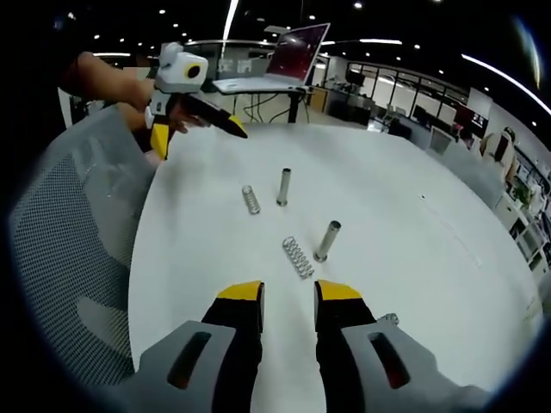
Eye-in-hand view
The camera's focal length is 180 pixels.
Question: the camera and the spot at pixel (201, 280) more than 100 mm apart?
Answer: Yes.

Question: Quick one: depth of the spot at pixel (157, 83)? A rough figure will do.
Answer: 176 mm, roughly.

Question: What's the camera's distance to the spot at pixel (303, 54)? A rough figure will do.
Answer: 439 mm from the camera.

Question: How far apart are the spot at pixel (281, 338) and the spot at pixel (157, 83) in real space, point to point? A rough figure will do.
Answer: Straight line: 353 mm.

